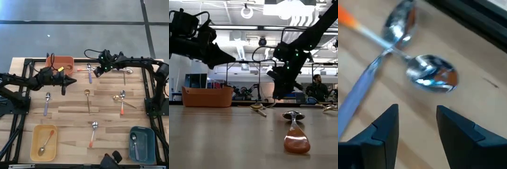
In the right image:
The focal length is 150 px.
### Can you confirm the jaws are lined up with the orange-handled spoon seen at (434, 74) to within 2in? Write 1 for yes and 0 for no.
1

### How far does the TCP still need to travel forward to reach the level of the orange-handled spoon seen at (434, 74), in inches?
1.4in

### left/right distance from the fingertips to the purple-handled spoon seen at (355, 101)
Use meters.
0.064m to the left

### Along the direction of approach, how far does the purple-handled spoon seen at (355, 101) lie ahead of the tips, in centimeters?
4.4cm

